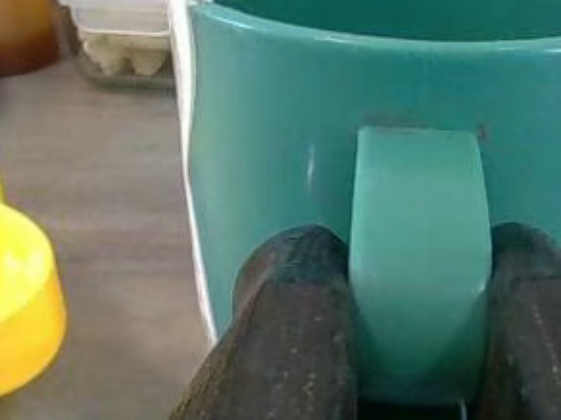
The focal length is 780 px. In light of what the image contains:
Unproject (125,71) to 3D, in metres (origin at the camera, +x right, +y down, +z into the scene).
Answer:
(-0.069, -0.063, 0.362)

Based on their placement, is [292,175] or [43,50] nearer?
[292,175]

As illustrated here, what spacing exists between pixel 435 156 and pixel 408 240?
0.059ft

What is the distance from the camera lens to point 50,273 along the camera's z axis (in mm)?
156

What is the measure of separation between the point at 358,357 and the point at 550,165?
0.154 feet

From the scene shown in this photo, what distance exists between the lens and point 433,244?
7.8 centimetres

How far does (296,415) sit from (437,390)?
22 mm

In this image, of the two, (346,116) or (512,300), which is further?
(346,116)

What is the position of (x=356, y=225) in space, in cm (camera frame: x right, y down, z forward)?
(0.8, 0.2, 8.2)

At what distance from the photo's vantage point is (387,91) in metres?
0.098

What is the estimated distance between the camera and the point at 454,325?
0.075 meters

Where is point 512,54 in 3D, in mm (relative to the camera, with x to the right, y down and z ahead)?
(29, -19, 95)

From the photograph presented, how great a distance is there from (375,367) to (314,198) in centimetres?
3.7

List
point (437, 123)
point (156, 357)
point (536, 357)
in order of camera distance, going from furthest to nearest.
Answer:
point (156, 357) > point (437, 123) > point (536, 357)

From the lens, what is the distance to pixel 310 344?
0.068m

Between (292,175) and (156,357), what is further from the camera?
(156,357)

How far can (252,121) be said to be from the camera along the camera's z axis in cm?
11.1

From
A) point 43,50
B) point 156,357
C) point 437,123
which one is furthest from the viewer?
point 43,50

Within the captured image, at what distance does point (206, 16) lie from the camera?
0.112 m

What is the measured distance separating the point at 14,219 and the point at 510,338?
0.411 feet

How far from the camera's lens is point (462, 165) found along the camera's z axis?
0.090 meters

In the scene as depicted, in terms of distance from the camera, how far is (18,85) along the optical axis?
377 mm

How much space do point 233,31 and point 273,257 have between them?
1.41 inches
